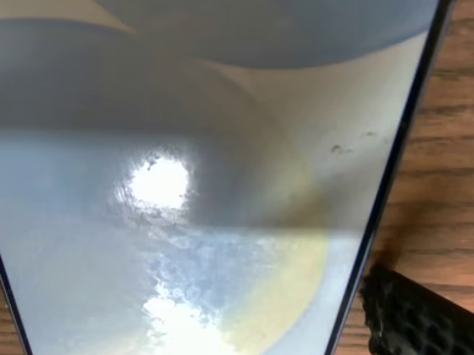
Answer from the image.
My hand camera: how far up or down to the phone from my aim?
up 57 mm

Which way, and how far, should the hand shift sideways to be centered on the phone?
right 1 mm

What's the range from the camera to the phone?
61 mm

